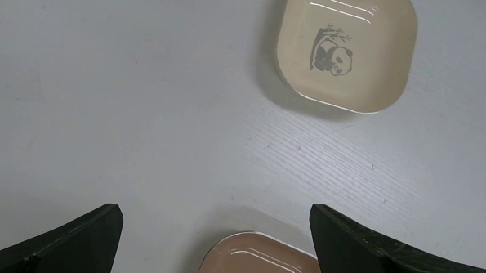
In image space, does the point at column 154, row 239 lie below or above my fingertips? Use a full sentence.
The point at column 154, row 239 appears below the fingertips in the image.
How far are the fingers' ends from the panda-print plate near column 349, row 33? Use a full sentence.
From the end effector fingertips to the panda-print plate near column 349, row 33 it is 30.5 cm.
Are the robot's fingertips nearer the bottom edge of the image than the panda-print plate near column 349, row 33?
Yes.
